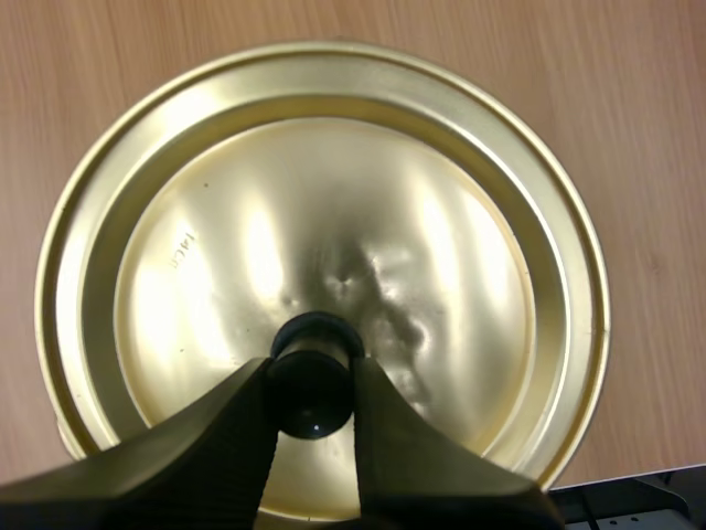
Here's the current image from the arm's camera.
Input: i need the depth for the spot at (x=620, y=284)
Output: 10.0 in
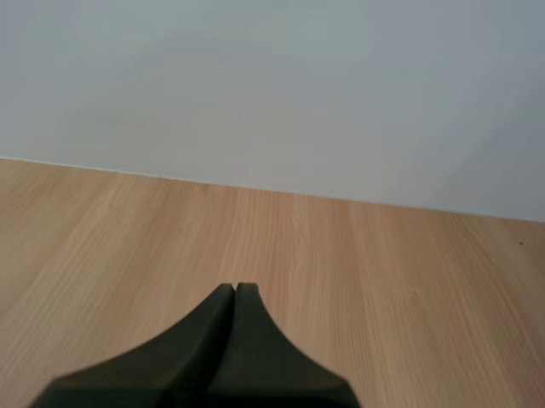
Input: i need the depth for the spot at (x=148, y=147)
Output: 18.3 in
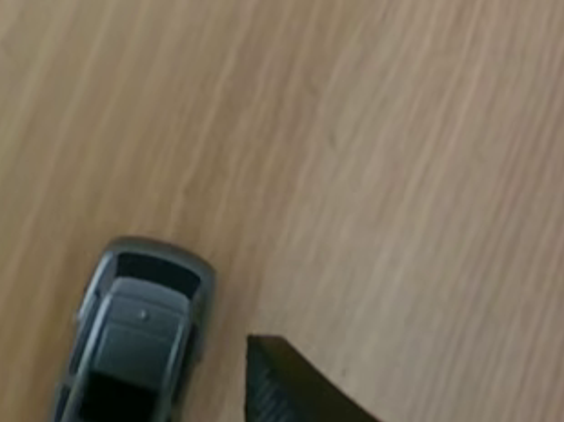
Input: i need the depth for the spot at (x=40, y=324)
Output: 6.1 in
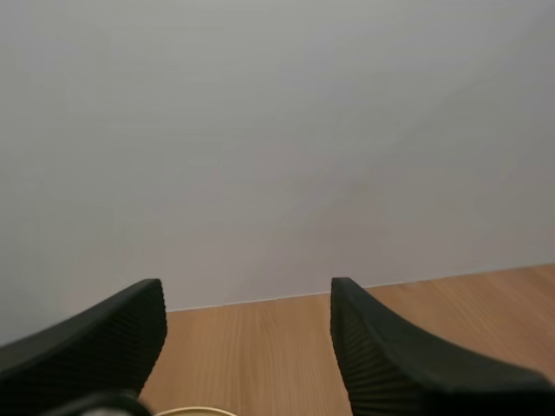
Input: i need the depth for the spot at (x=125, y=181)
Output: 18.1 in
